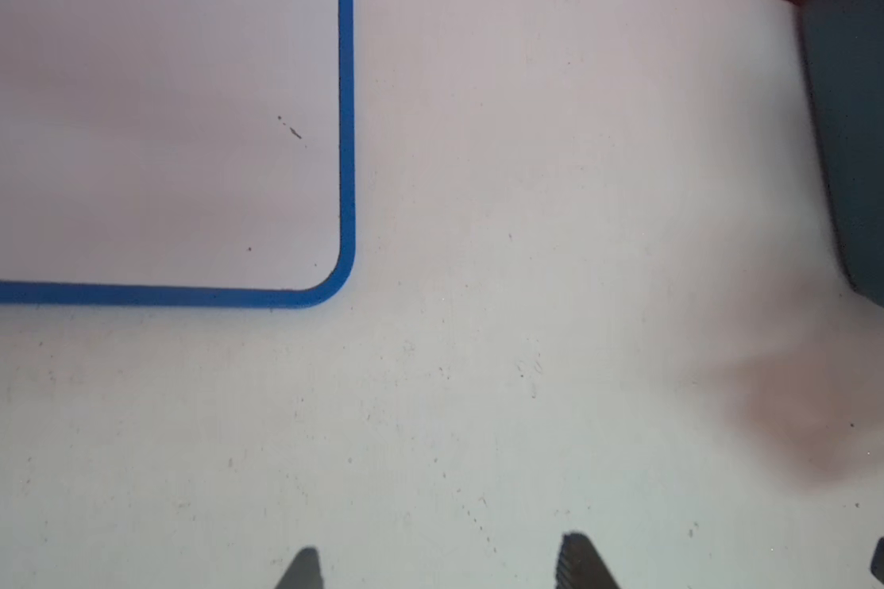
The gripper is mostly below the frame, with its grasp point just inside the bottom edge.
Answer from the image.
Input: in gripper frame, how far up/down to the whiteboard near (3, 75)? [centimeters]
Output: 6.7 centimeters up
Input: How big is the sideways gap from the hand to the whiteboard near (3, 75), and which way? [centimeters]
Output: 12.2 centimeters left
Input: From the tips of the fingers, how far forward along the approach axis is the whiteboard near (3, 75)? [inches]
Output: 4.0 inches
